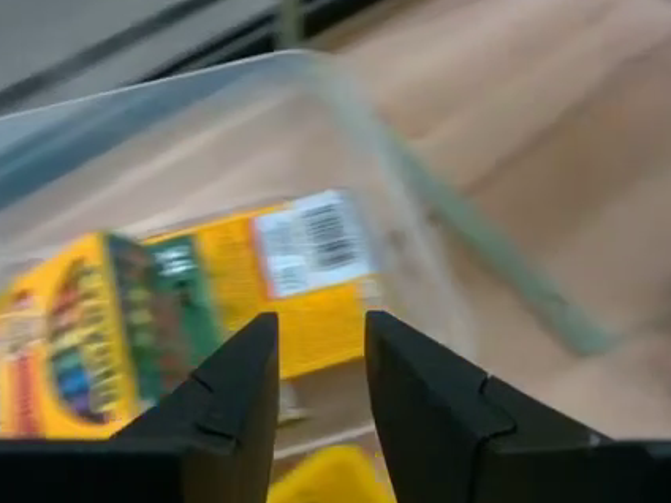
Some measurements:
Q: lateral offset of the blurred yellow-orange printed box @ column 147, row 315 from the end effector's fingertips. I need it in inches. Use a full sentence.
The lateral offset of the blurred yellow-orange printed box @ column 147, row 315 from the gripper fingertips is 2.2 inches left.
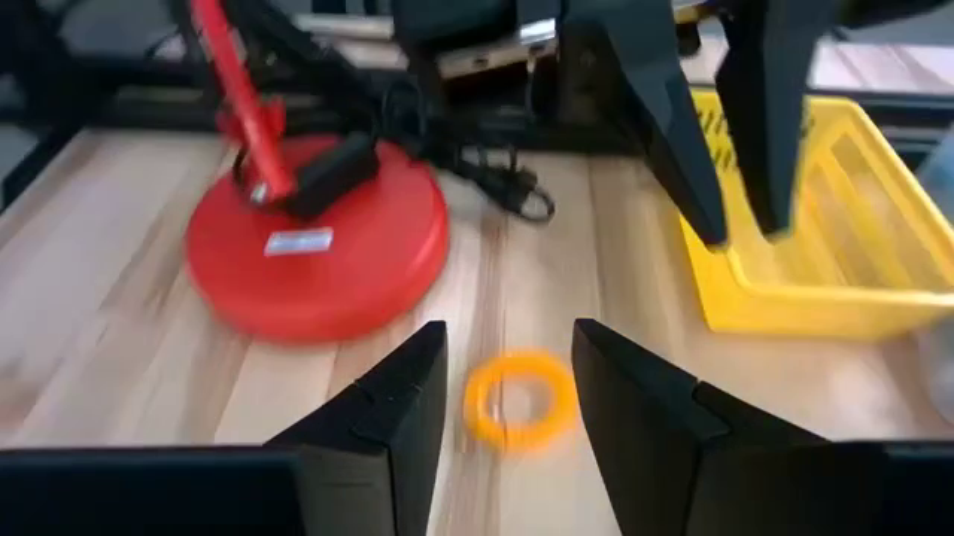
Q: lateral offset of the yellow basket @ column 823, row 224 from the end effector's fingertips. I need it in inches. Use a full sentence.
The lateral offset of the yellow basket @ column 823, row 224 from the gripper fingertips is 8.0 inches right.
